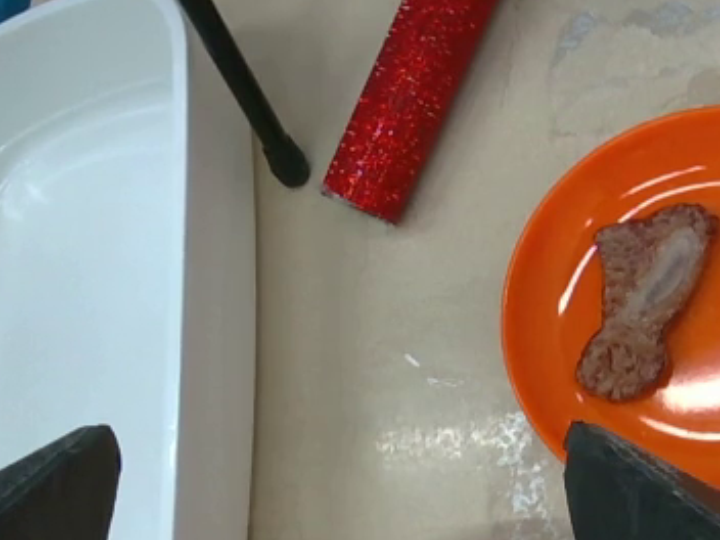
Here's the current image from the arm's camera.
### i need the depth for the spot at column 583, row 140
Maybe 13.7 inches.

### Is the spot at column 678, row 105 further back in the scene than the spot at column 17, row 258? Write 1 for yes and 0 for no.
0

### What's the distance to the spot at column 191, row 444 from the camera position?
Somewhere near 12.9 inches.

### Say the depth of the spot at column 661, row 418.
11.8 inches, roughly.

